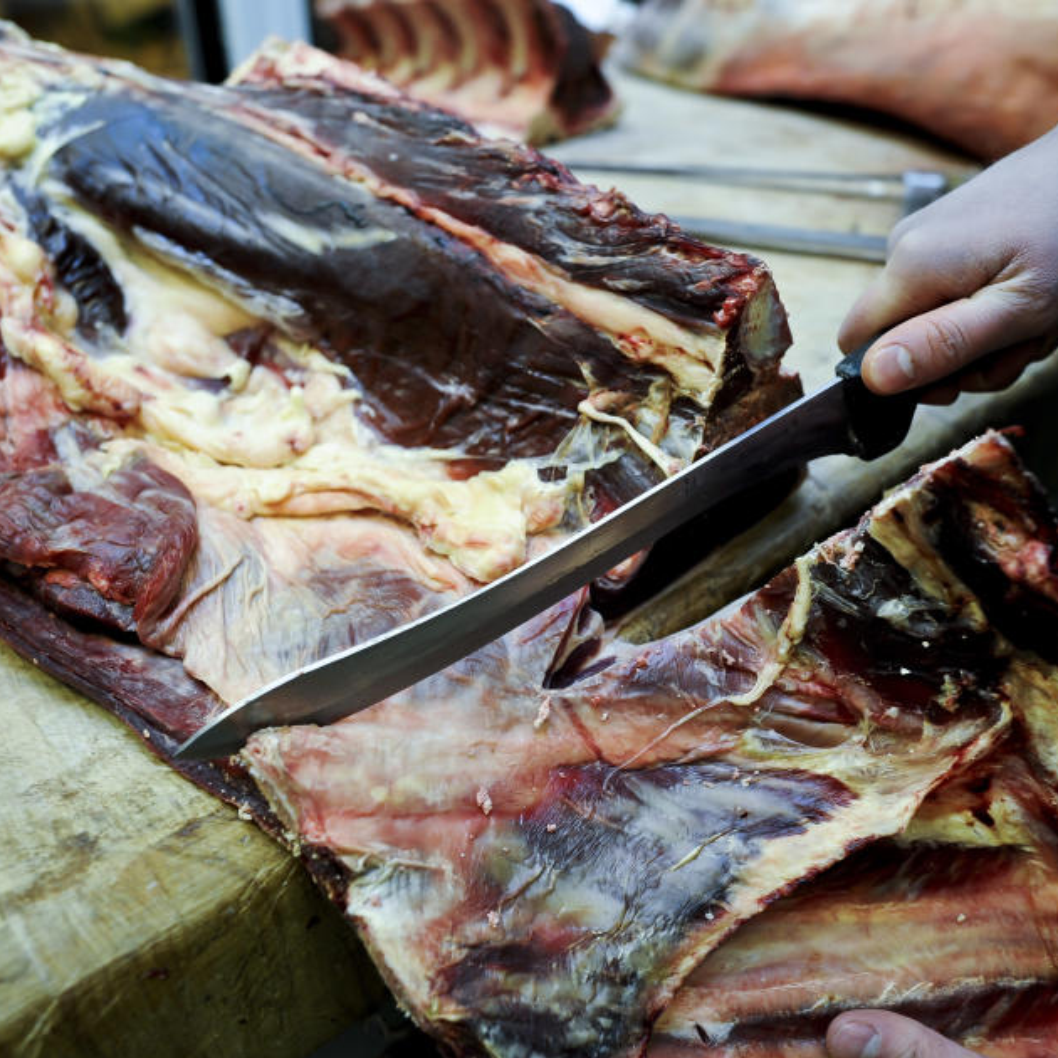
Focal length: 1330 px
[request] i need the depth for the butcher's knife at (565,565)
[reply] The camera is 481 mm from the butcher's knife at (565,565).
